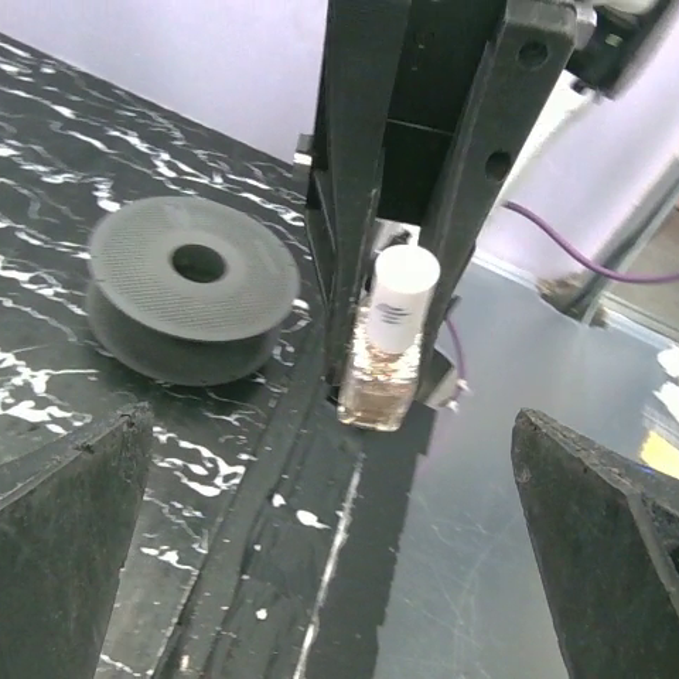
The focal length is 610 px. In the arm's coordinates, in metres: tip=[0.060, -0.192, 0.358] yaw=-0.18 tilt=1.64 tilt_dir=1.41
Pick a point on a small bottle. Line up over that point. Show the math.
Small bottle: at (381, 381)
Going straight down, the gripper lands: below the picture
Gap right in the picture ~ 0.021 m
Gap up in the picture ~ 0.029 m
Picture right, in the arm's axes = (cos(yaw), sin(yaw)) = (cos(-0.18), sin(-0.18)) = (0.984, -0.179)
Picture up, in the arm's axes = (-sin(yaw), cos(yaw)) = (0.179, 0.984)
Move = gap right * picture right + gap up * picture up = 0.021 * (0.984, -0.179) + 0.029 * (0.179, 0.984) = (0.026, 0.025) m
Goal = tip + move = (0.060, -0.192) + (0.026, 0.025) = (0.086, -0.167) m
Distance to move = sqrt(0.026**2 + 0.025**2) = 0.036 m
Already lined up (within 0.02 m)? 0.036 >= 0.02, so no
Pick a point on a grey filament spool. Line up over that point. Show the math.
Grey filament spool: at (193, 290)
Going straight down, the gripper lands: below the picture
Gap right in the picture ~ -0.033 m
Gap up in the picture ~ 0.334 m
Picture right, in the arm's axes = (cos(yaw), sin(yaw)) = (cos(-0.18), sin(-0.18)) = (0.984, -0.179)
Picture up, in the arm's axes = (-sin(yaw), cos(yaw)) = (0.179, 0.984)
Move = gap right * picture right + gap up * picture up = -0.033 * (0.984, -0.179) + 0.334 * (0.179, 0.984) = (0.027, 0.335) m
Goal = tip + move = (0.060, -0.192) + (0.027, 0.335) = (0.087, 0.143) m
Distance to move = sqrt(0.027**2 + 0.335**2) = 0.336 m
Already lined up (within 0.02 m)? 0.336 >= 0.02, so no
